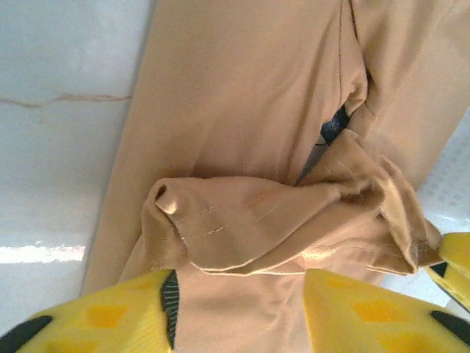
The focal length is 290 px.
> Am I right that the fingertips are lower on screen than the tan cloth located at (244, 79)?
Yes.
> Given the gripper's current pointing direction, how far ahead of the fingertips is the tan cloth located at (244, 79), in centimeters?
5 cm.
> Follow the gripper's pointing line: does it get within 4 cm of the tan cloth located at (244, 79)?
No.
